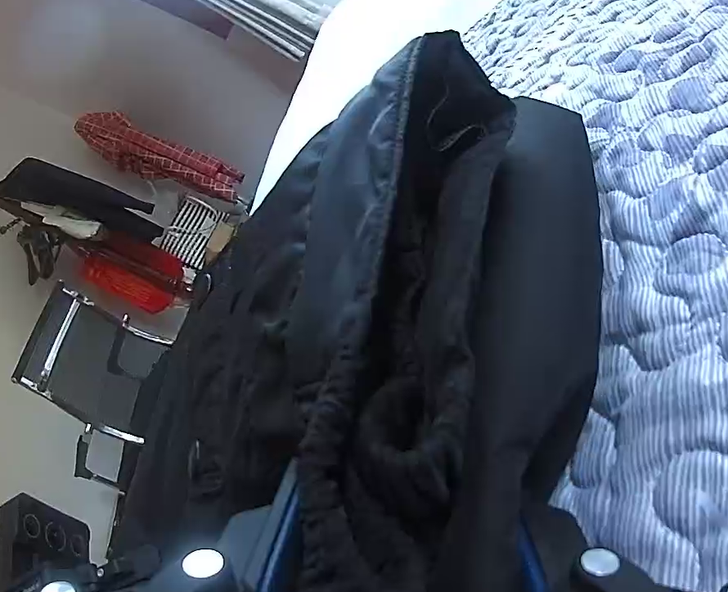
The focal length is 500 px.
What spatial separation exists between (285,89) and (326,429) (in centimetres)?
237.6

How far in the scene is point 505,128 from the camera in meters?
0.148

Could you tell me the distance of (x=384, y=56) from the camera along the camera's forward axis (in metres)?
0.677

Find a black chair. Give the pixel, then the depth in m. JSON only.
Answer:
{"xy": [89, 343], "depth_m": 1.687}

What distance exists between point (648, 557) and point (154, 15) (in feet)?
8.158

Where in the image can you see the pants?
(441, 302)

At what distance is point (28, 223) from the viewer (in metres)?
1.848

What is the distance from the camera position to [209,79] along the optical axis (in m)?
2.188

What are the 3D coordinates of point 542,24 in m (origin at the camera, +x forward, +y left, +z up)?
(0.301, -0.120, 0.194)

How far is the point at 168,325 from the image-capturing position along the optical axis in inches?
89.91

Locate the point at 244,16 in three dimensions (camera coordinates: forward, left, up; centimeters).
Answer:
(173.9, 48.3, 111.0)

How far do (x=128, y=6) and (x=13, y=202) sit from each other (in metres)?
1.008

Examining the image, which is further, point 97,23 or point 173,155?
point 173,155

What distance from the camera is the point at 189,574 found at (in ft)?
0.234

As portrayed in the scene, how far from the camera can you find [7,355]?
1.848 metres

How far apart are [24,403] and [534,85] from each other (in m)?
2.328

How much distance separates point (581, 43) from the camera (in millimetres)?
244

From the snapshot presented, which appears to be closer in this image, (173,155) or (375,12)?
(375,12)

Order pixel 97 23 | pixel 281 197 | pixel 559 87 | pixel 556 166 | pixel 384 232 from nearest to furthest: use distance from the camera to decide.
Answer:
pixel 384 232
pixel 556 166
pixel 281 197
pixel 559 87
pixel 97 23
